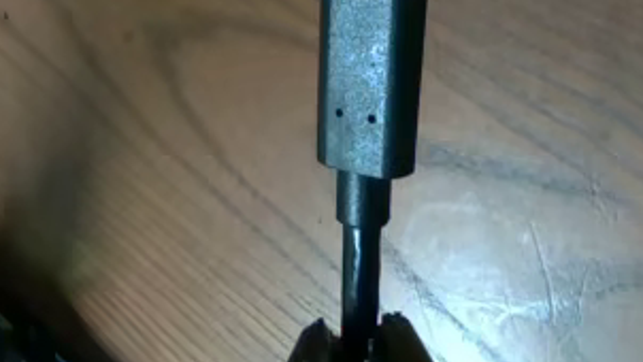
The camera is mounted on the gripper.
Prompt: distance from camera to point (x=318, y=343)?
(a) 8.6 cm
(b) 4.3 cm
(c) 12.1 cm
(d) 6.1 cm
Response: a

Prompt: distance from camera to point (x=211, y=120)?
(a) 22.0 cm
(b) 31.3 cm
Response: b

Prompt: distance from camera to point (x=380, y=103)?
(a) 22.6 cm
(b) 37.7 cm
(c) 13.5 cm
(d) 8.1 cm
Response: d

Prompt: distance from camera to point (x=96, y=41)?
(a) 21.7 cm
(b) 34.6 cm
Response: b

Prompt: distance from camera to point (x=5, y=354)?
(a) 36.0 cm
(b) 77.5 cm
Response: a

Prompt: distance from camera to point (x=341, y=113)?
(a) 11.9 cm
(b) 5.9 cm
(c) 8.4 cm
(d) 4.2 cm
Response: c

